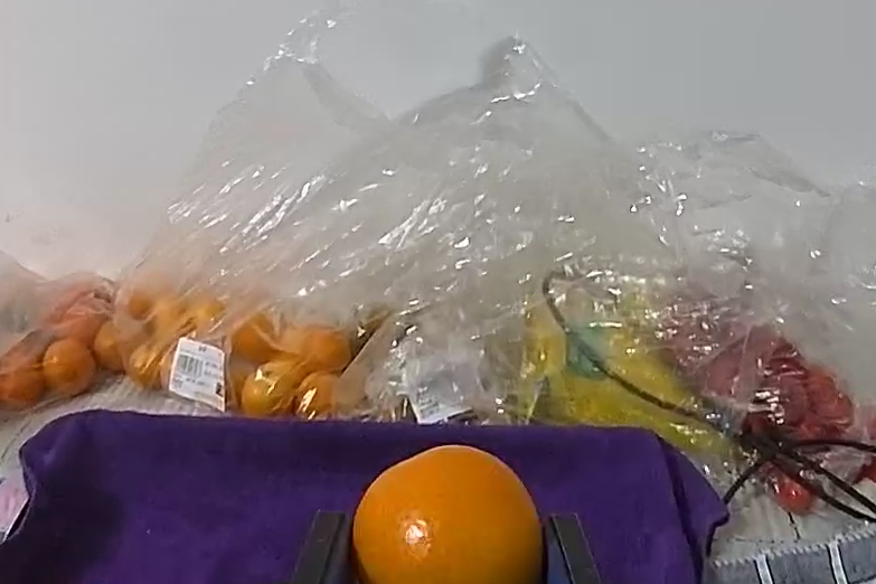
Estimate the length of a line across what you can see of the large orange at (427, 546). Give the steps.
True span ≈ 3.1 cm
Opposite edges: (352, 546), (540, 546)
Span in pixels = 540 - 352 = 188 px
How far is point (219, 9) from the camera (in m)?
0.38
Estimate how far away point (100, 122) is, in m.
0.43
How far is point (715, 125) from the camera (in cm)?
40.2
